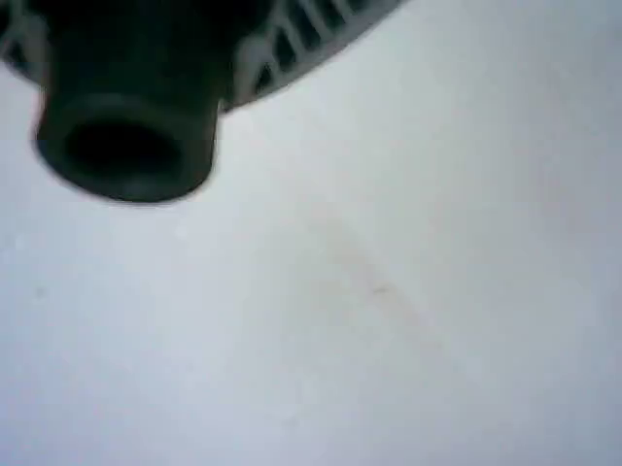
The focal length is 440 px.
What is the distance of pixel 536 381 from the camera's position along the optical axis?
239mm

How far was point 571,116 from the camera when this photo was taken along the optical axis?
22.2 cm
